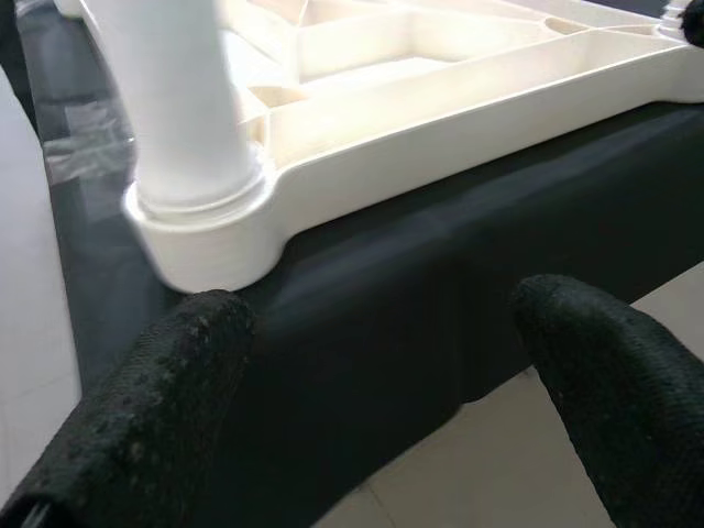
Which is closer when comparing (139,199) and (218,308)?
(218,308)

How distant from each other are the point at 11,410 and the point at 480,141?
1041 millimetres

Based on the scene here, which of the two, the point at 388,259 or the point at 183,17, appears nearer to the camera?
the point at 183,17

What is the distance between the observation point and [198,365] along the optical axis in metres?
0.072

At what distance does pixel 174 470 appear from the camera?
63 millimetres

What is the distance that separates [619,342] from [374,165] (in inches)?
6.38

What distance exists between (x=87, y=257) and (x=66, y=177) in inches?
3.23

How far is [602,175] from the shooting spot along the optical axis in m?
0.257

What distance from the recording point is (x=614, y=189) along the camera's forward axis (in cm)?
26.1

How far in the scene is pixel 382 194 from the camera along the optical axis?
23.3 centimetres

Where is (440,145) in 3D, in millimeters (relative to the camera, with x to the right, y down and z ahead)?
(44, -61, 231)

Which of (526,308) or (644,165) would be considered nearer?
(526,308)

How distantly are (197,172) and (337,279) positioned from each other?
74 mm

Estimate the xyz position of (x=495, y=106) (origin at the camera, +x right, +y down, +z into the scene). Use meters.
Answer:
(0.073, -0.082, 0.234)

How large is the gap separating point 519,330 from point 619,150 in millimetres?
223

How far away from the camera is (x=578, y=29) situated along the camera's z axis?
0.332 m

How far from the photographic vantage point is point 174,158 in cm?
16.4

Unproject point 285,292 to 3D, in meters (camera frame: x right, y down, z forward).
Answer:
(-0.030, 0.013, 0.193)

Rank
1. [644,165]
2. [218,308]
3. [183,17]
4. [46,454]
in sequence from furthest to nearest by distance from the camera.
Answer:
[644,165], [183,17], [218,308], [46,454]

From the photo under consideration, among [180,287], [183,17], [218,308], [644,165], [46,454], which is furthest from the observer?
[644,165]

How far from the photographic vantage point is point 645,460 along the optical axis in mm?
63

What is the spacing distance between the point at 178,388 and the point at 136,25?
12.3 centimetres

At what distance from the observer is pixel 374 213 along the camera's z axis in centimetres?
23.2
